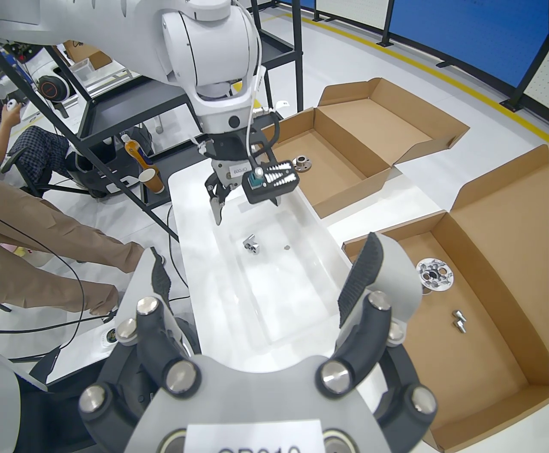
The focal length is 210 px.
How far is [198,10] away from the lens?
189 mm

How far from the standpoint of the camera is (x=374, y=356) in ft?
0.209

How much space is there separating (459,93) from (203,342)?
7.353 feet

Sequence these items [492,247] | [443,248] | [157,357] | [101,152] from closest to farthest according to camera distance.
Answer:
[157,357] → [492,247] → [443,248] → [101,152]

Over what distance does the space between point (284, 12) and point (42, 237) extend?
13.490ft

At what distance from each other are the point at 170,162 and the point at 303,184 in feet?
2.537

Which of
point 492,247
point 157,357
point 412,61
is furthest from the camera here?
point 412,61

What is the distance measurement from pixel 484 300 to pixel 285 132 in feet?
2.005

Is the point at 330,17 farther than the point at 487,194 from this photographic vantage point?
Yes

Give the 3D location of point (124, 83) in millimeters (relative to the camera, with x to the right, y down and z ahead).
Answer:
(-617, -596, 819)

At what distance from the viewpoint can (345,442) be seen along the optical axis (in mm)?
45

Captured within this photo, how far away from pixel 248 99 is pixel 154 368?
279mm

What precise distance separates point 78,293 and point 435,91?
2566mm

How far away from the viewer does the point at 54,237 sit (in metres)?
0.783

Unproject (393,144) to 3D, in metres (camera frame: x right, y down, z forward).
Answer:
(0.303, -0.196, 0.494)

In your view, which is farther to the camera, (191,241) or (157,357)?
(191,241)

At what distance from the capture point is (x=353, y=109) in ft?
1.951

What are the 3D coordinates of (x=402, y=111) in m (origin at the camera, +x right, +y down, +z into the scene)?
(0.379, -0.326, 0.571)

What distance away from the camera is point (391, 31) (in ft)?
5.888

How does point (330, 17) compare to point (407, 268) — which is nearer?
point (407, 268)

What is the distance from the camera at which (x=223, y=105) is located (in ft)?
0.824

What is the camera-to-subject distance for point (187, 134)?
1.835m

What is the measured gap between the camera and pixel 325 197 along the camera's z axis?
51.0cm
